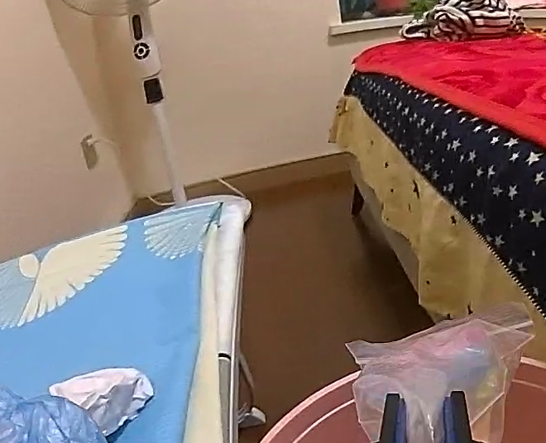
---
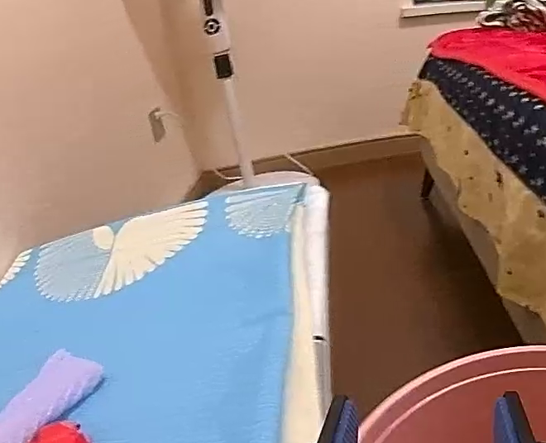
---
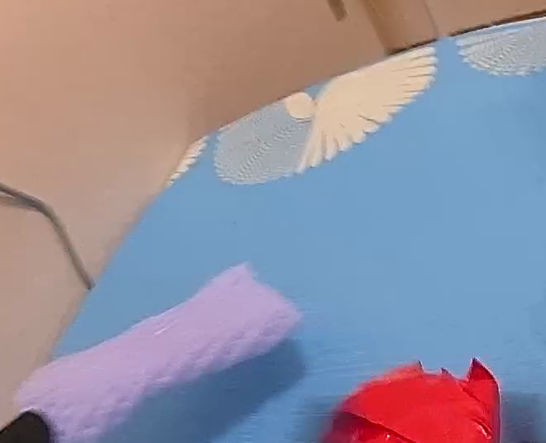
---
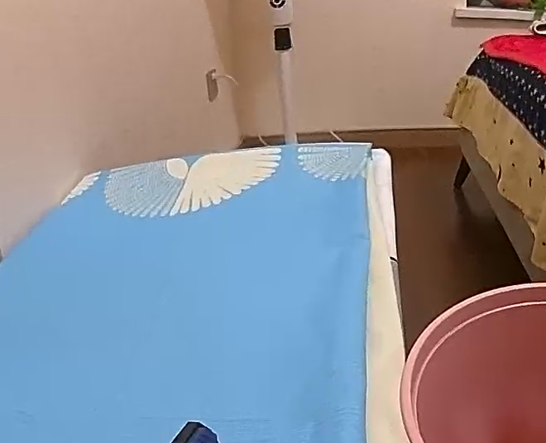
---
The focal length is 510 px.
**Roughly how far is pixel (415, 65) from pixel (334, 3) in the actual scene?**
34.6 cm

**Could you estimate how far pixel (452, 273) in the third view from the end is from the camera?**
104.9 cm

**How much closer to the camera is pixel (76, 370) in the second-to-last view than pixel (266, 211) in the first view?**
137.0 cm

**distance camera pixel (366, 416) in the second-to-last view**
15.5 cm

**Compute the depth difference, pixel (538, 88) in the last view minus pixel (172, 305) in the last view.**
24.8 cm

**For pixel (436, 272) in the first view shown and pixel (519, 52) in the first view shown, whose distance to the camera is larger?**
pixel (519, 52) in the first view shown

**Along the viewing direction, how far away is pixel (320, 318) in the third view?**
26.5 cm

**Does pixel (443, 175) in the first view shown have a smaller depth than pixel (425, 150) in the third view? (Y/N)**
N

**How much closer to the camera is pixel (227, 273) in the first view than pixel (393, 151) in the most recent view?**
124.8 cm

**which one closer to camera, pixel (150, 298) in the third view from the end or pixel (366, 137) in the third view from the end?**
pixel (150, 298) in the third view from the end

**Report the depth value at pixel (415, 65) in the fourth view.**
161.2 cm

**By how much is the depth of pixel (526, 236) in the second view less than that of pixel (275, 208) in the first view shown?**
110.6 cm

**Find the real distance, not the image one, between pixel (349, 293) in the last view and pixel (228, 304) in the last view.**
10.2 cm

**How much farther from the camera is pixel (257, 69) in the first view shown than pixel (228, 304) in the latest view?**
115.2 cm

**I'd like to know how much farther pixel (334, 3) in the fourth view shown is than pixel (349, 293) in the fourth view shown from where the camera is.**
115.9 cm

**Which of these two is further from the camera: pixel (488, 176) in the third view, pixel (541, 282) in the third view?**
pixel (488, 176) in the third view

